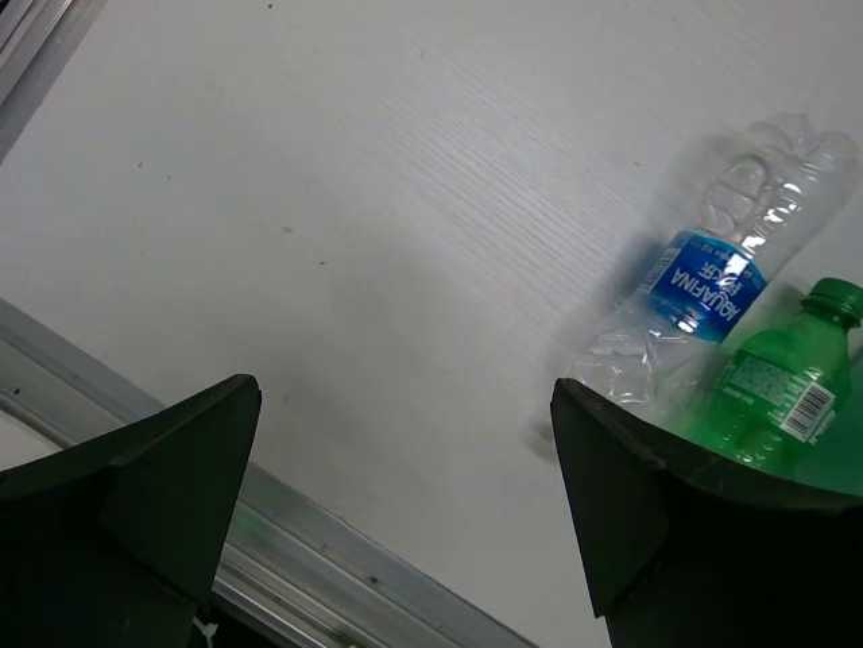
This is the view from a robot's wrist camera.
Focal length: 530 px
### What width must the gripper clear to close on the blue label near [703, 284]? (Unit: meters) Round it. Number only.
0.05

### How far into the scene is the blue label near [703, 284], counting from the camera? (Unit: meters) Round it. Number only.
0.29

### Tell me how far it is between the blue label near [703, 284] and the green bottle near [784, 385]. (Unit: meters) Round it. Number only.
0.08

